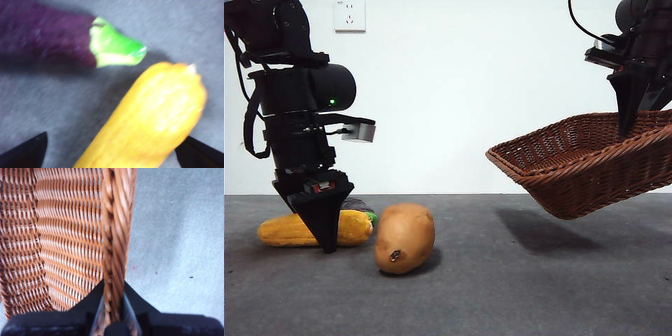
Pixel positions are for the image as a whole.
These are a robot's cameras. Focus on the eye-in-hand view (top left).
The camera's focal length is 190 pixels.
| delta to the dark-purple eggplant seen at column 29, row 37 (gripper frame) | 0.045 m left, then 0.067 m up, then 0.004 m back |
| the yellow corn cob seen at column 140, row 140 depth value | 0.100 m |
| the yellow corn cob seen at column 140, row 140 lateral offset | 0.016 m right |
